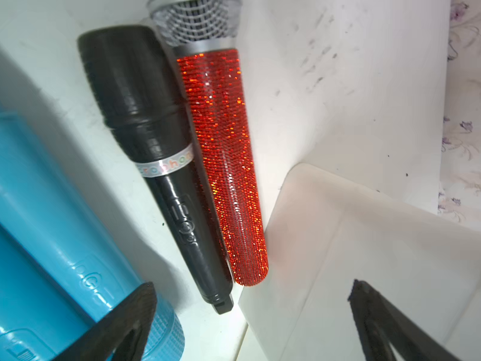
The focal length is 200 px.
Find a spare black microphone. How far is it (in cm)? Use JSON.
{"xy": [157, 140], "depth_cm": 11.0}
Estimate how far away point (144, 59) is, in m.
0.10
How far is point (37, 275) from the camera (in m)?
0.12
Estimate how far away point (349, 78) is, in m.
0.23
